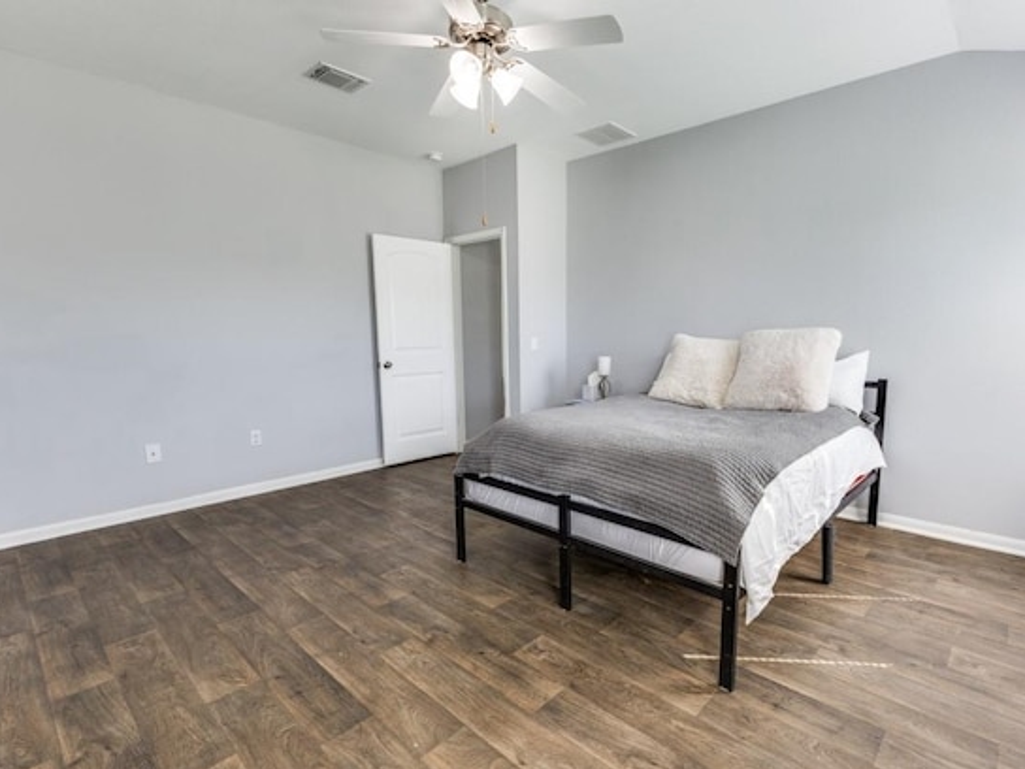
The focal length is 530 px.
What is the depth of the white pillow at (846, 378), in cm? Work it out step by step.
Edge pixels: (863, 350), (855, 414)
True size ≈ 37.1 cm
Size in the image = √((863 - 855)² + (414 - 350)²) = 64 px
Depth = focal length · true size / size in the image = 530 · 37.1 / 64 = 307.2 cm
